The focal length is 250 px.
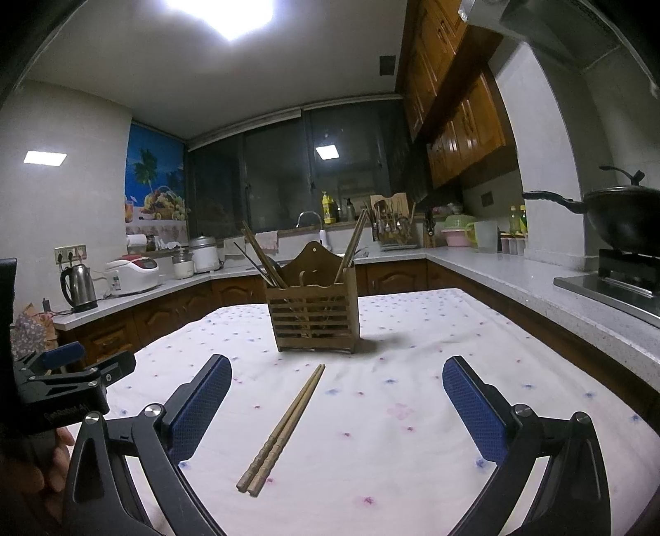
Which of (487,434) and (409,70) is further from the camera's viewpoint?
(409,70)

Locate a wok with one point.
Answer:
(619, 219)

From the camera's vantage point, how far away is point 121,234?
1301mm

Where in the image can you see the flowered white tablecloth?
(413,412)

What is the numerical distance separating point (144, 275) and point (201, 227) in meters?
1.38

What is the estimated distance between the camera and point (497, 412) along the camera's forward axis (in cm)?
6.3

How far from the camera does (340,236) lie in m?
1.97

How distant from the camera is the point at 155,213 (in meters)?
1.78

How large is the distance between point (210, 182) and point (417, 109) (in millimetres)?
2036

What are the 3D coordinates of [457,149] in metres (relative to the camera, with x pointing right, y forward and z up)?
(0.711, 1.208, 0.776)

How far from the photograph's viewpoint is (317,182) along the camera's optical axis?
2104 mm

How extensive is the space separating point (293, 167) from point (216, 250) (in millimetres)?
1008

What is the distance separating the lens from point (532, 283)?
17.58 inches

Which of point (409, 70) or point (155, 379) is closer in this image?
point (155, 379)

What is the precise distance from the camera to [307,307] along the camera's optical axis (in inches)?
16.00

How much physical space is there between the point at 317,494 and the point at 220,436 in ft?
0.42

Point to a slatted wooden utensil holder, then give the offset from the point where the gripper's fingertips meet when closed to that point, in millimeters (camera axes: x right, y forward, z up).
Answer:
[314,318], offset (-35, 278, -20)

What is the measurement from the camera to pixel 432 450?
173mm

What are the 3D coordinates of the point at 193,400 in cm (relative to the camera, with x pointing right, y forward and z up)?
(-5.0, 7.2, -4.1)

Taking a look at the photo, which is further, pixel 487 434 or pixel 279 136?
pixel 279 136
